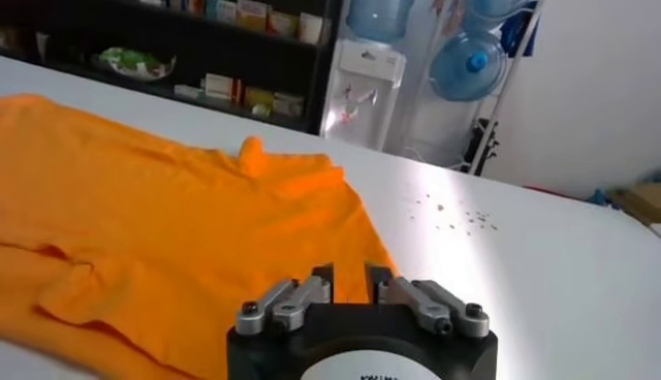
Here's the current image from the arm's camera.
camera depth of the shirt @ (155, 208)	326 mm.
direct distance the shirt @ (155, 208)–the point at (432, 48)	1346 mm.
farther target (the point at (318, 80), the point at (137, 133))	The point at (318, 80).
